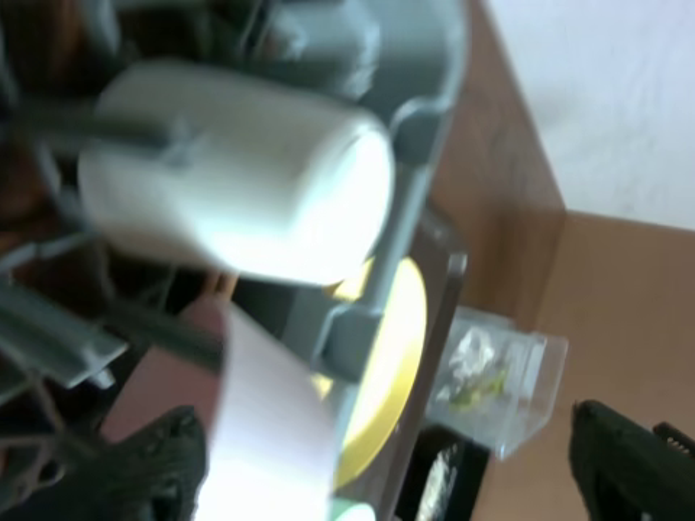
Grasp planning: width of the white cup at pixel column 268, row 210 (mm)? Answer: I'd put it at 63mm.
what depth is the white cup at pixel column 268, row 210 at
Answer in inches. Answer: Depth: 5.4in.
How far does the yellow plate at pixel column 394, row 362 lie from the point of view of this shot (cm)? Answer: It's roughly 42.5cm from the lens.
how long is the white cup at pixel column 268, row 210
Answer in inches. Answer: 3.6in or so.
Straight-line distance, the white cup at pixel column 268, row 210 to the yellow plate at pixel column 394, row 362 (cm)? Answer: 31.1cm or so.
